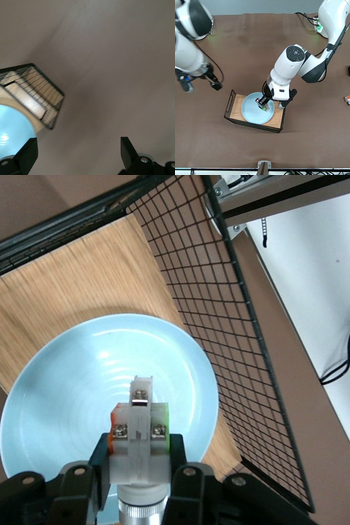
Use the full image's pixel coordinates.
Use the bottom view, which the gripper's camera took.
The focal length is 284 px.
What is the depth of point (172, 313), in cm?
25.3
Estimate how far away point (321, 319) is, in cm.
58.6
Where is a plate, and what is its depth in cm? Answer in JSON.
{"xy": [69, 393], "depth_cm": 22.3}
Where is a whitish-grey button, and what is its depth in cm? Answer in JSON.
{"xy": [139, 431], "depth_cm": 14.0}
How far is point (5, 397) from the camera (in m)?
0.357
